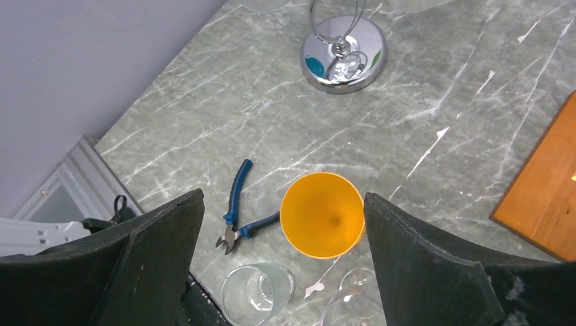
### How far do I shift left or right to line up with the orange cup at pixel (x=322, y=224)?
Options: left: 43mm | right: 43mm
right: 43mm

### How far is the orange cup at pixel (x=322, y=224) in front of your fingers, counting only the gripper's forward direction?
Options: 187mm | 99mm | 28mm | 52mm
99mm

